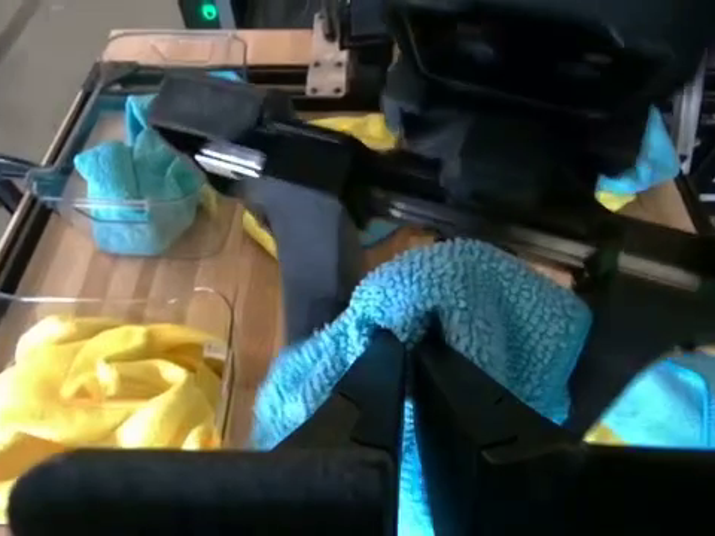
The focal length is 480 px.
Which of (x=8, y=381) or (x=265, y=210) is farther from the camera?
(x=8, y=381)

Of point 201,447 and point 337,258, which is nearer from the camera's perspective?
point 337,258

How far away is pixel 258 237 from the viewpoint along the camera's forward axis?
0.516 metres

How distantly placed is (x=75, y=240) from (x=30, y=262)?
1.94 inches

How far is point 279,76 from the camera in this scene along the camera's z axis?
660 mm

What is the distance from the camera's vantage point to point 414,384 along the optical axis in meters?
0.090

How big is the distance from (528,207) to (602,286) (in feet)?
0.086

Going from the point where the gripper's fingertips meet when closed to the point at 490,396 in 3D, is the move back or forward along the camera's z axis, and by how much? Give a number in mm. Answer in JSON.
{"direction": "back", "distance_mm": 37}

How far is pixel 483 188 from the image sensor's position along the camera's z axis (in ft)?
0.390

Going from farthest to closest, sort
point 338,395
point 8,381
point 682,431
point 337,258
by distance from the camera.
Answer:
point 8,381 → point 682,431 → point 337,258 → point 338,395

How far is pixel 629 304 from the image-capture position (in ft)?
0.364

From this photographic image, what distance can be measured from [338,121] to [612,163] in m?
0.485

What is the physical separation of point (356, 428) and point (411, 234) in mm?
471

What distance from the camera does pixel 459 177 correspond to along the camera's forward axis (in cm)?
11.9

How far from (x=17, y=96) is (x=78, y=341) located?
7.256 feet

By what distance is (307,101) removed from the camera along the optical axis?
0.632m

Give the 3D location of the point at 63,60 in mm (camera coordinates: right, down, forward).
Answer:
(-1326, -937, 2184)

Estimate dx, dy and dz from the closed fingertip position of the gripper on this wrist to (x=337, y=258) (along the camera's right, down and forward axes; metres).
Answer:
(-0.017, -0.022, 0.014)

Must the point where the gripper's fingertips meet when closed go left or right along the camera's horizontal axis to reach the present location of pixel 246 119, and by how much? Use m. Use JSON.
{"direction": "left", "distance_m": 0.040}

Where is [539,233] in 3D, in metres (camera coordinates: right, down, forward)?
(0.048, -0.009, 0.126)

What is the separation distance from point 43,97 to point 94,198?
6.651 ft

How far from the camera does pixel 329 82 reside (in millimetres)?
637

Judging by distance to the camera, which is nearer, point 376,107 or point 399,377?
point 399,377

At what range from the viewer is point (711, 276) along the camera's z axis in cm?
11.3

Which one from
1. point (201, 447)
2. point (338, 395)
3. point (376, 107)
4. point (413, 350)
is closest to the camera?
point (338, 395)

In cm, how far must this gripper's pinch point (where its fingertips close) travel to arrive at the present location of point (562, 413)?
4.0

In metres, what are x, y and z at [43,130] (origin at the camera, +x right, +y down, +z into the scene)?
(-1.249, -0.549, 1.930)
